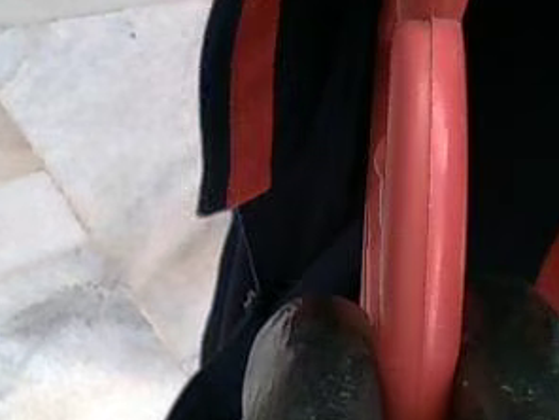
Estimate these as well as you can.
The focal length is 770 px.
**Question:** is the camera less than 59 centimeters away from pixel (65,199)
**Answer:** no

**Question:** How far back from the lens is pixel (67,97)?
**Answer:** 101.5 centimeters

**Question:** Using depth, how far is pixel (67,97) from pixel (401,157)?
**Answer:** 98.7 centimeters

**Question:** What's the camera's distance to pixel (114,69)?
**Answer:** 104.6 centimeters

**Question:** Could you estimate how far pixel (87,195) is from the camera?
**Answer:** 94.9 centimeters

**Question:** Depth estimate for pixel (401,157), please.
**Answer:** 7.8 centimeters

